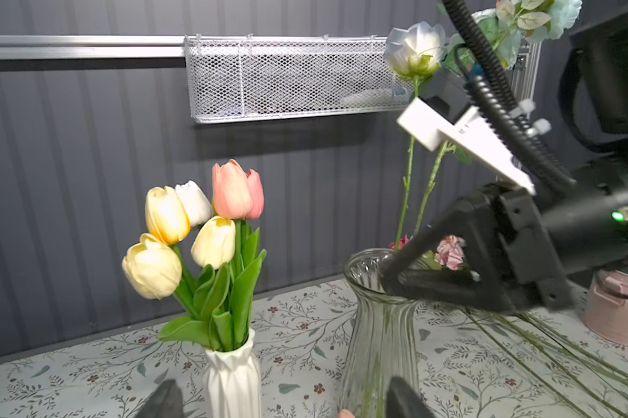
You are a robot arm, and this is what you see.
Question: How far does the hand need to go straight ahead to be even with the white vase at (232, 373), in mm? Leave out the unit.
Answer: 169

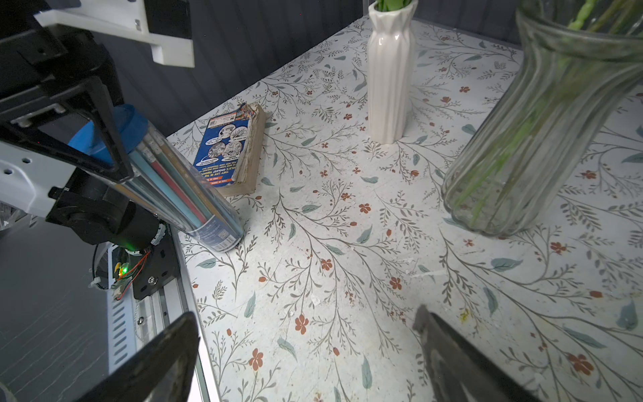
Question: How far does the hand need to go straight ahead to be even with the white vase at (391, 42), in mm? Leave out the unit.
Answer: 250

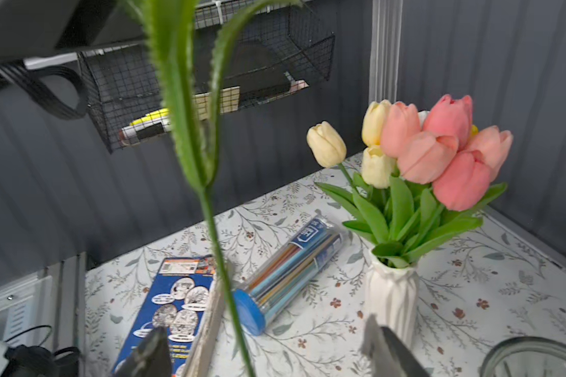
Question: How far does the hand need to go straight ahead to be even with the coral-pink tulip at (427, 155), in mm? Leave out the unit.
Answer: 158

